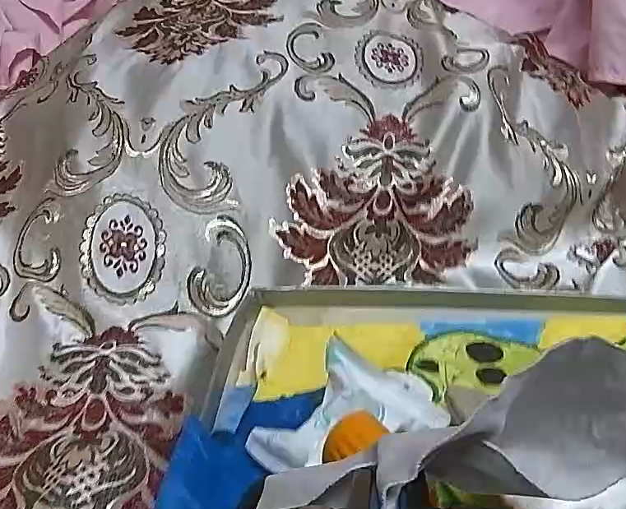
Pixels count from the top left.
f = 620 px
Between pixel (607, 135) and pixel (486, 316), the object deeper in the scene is pixel (607, 135).
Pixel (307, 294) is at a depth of 0.42 m.
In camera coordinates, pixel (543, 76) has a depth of 0.56 m.
